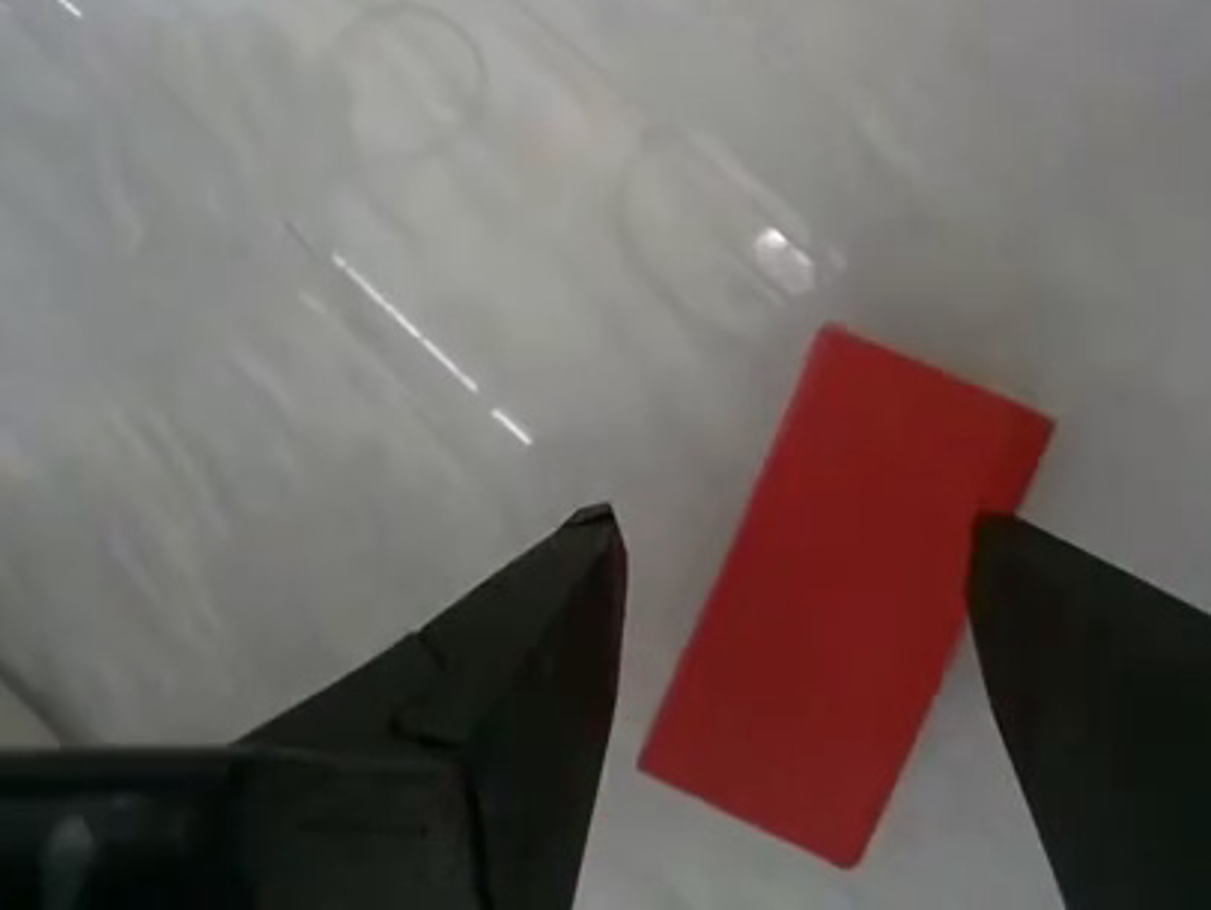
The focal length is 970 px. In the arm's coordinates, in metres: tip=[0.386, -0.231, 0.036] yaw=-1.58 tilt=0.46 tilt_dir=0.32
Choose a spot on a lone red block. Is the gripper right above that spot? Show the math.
Lone red block: pixel (845, 577)
Where the gripper would land: (805, 545)
Gap right in the picture: about 0.004 m
Gap up in the picture: about -0.003 m
Picture right, in the arm's axes = (cos(yaw), sin(yaw)) = (cos(-1.58), sin(-1.58)) = (-0.009, -1.000)
Picture up, in the arm's axes = (-sin(yaw), cos(yaw)) = (1.000, -0.009)
Move = gap right * picture right + gap up * picture up = 0.004 * (-0.009, -1.000) + (-0.003) * (1.000, -0.009) = (-0.003, -0.004) m
Target = tip + move = (0.386, -0.231) + (-0.003, -0.004) = (0.383, -0.235) m
Distance to move = sqrt((-0.003)^2 + (-0.004)^2) = 0.005 m
Lined up (within 0.02 m)? 0.005 < 0.02, so yes
